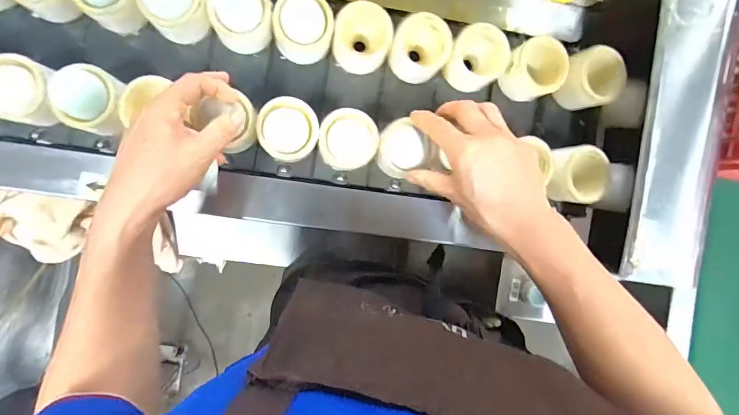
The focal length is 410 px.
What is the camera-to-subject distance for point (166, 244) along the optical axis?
2.271 ft

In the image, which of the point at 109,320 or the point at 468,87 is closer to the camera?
the point at 109,320

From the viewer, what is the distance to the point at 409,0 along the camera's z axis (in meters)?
0.498

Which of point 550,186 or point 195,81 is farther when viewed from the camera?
point 550,186

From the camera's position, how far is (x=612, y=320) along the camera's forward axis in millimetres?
308

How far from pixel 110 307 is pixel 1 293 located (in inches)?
48.79

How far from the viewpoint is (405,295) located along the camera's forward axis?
0.435m

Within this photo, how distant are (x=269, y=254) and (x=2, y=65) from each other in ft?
2.222

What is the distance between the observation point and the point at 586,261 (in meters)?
0.322

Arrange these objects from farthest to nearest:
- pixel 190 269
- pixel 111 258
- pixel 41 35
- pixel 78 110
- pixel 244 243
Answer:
pixel 190 269 → pixel 244 243 → pixel 41 35 → pixel 78 110 → pixel 111 258

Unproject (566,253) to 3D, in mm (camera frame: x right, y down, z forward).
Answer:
(157, 36, 322)

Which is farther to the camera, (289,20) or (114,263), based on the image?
(289,20)

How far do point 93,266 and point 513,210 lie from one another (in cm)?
33.2

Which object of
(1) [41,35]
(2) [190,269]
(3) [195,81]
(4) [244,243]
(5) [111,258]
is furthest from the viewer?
(2) [190,269]

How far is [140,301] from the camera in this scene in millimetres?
346

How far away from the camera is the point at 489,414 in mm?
226

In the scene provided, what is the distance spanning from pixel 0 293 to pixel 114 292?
1.247m

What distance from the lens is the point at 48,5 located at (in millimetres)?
393

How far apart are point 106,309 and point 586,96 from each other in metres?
0.493

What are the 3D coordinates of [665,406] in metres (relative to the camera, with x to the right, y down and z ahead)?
(0.211, 0.141, 0.289)

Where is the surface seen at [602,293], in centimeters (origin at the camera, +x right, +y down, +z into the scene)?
(18.1, 6.6, 31.4)

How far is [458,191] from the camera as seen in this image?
0.359 meters

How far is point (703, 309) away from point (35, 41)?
1.203 meters
